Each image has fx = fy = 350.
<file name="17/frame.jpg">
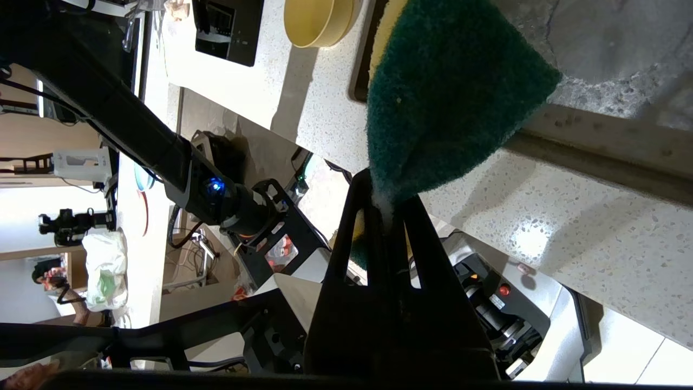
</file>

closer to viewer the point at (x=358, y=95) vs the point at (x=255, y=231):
the point at (x=358, y=95)
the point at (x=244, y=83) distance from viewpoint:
77 cm
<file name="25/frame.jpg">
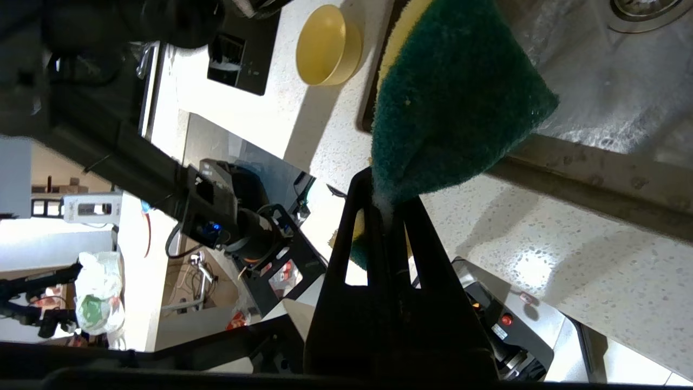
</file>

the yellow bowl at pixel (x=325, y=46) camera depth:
62 cm
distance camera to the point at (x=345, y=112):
57 cm
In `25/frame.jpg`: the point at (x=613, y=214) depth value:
32 cm
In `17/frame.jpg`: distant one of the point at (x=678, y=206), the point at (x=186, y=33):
the point at (x=186, y=33)
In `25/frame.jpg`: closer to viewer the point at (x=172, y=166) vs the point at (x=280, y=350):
the point at (x=280, y=350)
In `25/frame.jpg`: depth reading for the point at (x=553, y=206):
34 cm
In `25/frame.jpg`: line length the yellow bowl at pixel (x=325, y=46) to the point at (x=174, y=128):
78 cm
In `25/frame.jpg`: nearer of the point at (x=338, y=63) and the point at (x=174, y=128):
the point at (x=338, y=63)
